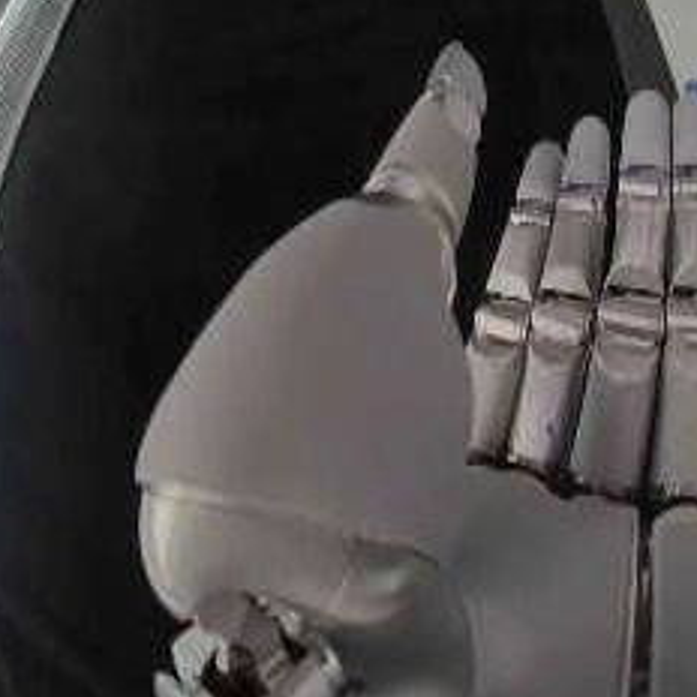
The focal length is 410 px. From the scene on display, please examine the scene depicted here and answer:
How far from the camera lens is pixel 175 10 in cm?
92.6

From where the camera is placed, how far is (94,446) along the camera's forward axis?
85.6cm

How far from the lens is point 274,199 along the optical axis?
72.6cm

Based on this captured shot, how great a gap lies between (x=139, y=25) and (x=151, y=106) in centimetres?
31.3

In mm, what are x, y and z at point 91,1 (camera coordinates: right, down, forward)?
(-1035, -954, 1161)

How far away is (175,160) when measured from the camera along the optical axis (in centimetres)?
84.1

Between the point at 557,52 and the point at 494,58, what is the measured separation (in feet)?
0.361

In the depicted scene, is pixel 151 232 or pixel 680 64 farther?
pixel 151 232

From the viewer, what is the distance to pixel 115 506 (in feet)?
2.670

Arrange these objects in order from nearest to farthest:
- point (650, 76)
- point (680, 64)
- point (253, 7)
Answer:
point (680, 64), point (650, 76), point (253, 7)

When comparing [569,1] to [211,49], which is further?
[211,49]

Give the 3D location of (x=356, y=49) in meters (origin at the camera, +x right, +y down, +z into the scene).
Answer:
(0.002, -0.448, 0.686)

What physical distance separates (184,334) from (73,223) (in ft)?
1.763

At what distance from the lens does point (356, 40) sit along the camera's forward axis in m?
0.688

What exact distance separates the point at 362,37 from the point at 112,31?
940 millimetres

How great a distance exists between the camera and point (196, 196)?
804mm

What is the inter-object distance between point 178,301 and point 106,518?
1.393 feet

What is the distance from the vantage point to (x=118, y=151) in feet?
3.074

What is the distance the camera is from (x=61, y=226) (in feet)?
3.311

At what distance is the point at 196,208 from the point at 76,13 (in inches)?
45.72

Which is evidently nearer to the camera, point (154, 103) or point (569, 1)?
point (569, 1)

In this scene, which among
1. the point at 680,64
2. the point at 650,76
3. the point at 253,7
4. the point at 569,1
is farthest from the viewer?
the point at 253,7

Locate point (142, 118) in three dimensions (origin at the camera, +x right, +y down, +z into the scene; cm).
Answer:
(-54.3, -43.2, 91.3)
